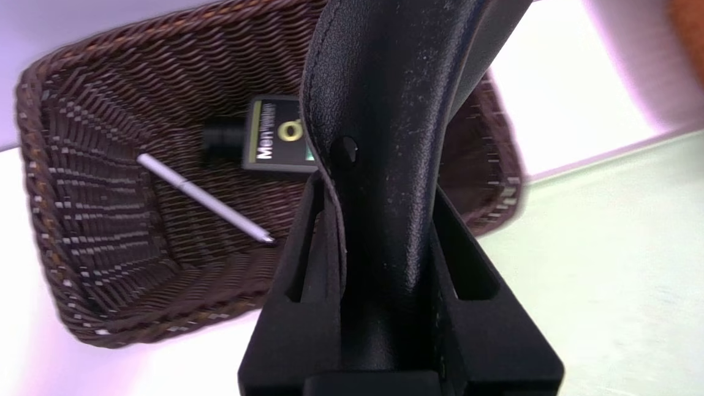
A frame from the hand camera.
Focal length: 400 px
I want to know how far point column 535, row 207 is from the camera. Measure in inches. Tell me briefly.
Its depth is about 13.4 inches.

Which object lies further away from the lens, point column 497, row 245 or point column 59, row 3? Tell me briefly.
I'd go with point column 497, row 245.

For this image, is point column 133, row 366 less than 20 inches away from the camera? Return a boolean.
True

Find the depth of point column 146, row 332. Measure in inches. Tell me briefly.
Estimated at 8.9 inches.

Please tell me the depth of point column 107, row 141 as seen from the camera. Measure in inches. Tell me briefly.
Looks like 11.8 inches.

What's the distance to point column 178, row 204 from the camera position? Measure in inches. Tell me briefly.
The camera is 13.1 inches from point column 178, row 204.

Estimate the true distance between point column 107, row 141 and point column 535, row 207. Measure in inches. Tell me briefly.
About 13.9 inches.

